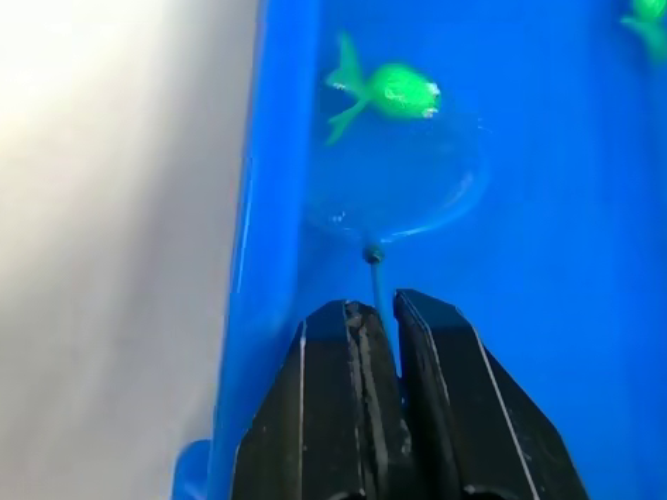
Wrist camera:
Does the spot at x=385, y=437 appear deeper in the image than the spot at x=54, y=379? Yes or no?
No.
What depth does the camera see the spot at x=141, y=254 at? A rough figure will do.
145 mm.
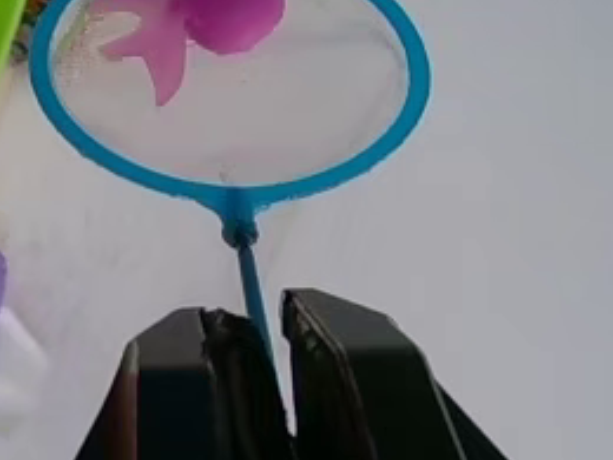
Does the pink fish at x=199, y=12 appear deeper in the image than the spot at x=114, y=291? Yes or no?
No.
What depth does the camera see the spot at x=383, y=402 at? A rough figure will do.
70 mm.
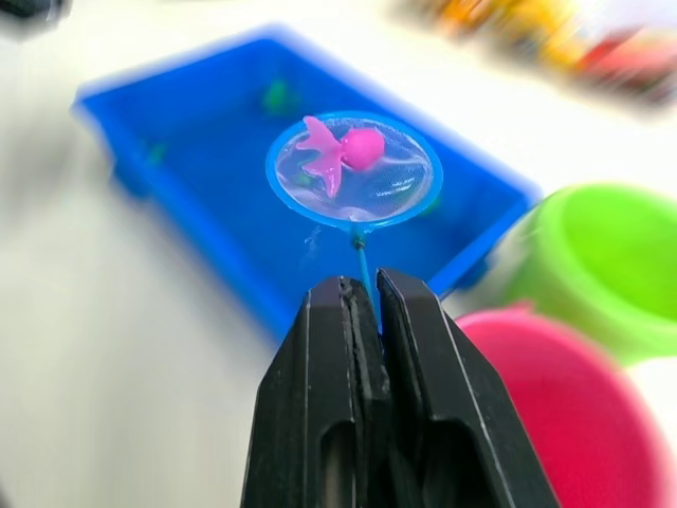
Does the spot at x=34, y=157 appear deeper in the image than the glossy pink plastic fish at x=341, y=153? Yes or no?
Yes.
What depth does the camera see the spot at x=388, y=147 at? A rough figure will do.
193 mm.
